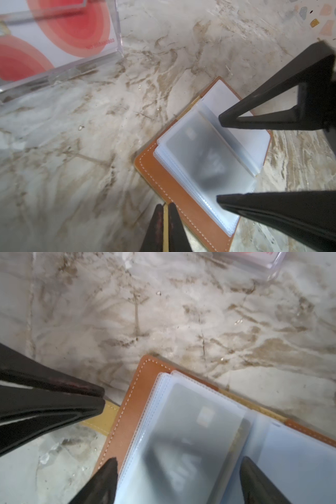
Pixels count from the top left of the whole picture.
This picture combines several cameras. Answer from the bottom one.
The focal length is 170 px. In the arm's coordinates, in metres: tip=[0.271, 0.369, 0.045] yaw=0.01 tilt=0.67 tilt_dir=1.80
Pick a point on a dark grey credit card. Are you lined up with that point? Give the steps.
Dark grey credit card: pixel (184, 443)
Going straight down, the gripper lands at: (181, 457)
Offset right in the picture ≈ 0.002 m
Offset up in the picture ≈ 0.009 m
Picture right, in the arm's axes = (cos(yaw), sin(yaw)) = (cos(0.01), sin(0.01)) = (1.000, 0.010)
Picture up, in the arm's axes = (-sin(yaw), cos(yaw)) = (-0.010, 1.000)
Move = offset right × picture right + offset up × picture up = 0.002 × (1.000, 0.010) + 0.009 × (-0.010, 1.000) = (0.002, 0.009) m
Target = tip + move = (0.271, 0.369) + (0.002, 0.009) = (0.273, 0.378) m
Length of the move = √(0.002² + 0.009²) = 0.009 m
Lined up (within 0.02 m)? 0.009 < 0.02, so yes
